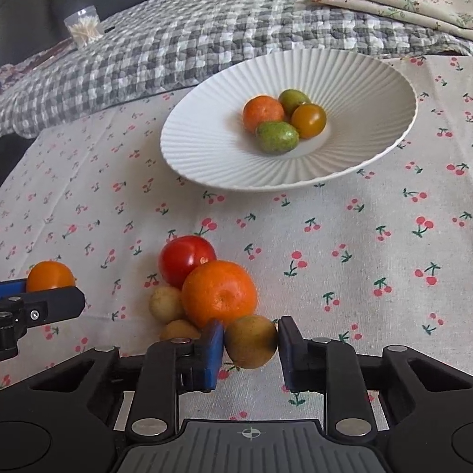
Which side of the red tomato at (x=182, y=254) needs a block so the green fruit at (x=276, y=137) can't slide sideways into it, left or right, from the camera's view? Right.
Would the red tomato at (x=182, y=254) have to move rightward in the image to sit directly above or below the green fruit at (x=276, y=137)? Yes.
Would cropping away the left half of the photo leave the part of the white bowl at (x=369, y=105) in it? Yes.
